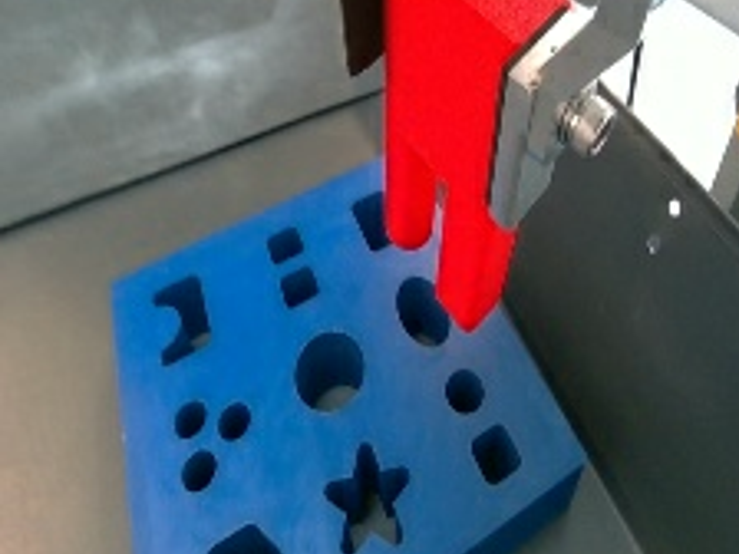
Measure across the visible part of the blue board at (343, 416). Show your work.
Real size ≈ 22.9 cm
Endpoints: (133, 515), (515, 337)
Size in pixels = √((515 - 133)² + (515 - 337)²) = 421 px
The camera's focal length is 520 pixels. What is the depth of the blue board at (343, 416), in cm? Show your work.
Depth = focal length × real size / size in pixels = 520 × 22.9 / 421 = 28.3 cm
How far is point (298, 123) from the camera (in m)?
0.524
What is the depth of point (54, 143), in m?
0.462
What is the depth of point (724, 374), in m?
0.251
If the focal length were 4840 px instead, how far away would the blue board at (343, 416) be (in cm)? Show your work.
Depth = focal length × real size / size in pixels = 4840 × 22.9 / 421 = 263.3 cm
